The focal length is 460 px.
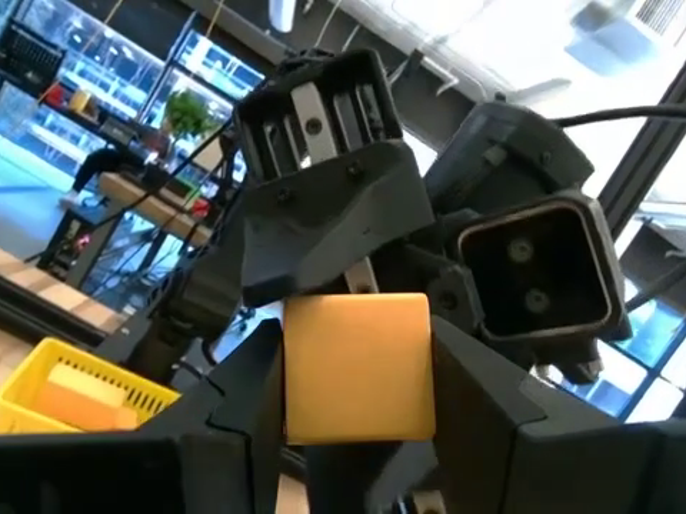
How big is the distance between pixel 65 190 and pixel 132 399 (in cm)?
415.4

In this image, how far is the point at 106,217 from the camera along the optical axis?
1.68m

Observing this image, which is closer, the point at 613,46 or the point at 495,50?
the point at 613,46

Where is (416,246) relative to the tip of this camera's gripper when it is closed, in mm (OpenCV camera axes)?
(26, -24, 68)

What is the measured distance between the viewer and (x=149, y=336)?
1.626 feet

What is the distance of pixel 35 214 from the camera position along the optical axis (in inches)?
122.98

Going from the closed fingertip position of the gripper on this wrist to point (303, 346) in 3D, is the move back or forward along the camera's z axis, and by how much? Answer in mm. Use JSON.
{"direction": "back", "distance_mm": 19}

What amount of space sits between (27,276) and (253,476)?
662 mm

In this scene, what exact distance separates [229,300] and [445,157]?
0.32 meters

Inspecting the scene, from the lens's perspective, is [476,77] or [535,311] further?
[476,77]

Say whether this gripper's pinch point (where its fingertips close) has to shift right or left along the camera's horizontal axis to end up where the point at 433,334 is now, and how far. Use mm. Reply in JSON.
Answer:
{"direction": "right", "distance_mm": 17}

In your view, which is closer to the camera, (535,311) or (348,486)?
(348,486)

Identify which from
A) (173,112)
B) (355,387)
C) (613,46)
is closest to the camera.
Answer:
(355,387)

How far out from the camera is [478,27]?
11.502 feet

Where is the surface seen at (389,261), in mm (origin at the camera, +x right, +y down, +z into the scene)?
(16, 2, 168)

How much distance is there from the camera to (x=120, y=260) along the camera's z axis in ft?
8.12

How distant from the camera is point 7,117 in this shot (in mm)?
3664

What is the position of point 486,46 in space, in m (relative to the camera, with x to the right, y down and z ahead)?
(1.103, -1.632, 3.685)

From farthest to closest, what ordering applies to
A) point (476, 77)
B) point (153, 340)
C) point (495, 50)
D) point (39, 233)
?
point (476, 77) → point (495, 50) → point (39, 233) → point (153, 340)

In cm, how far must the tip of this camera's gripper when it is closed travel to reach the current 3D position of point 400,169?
5.8

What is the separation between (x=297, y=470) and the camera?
1.748 feet

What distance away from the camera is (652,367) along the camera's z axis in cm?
400.5

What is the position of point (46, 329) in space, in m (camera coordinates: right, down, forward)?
(-0.325, 0.079, 0.479)

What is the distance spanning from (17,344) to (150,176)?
155.5 cm

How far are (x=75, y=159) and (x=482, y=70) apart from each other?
3.52 metres

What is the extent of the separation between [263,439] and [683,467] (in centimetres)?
5.5

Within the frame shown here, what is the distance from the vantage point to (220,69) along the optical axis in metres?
3.73
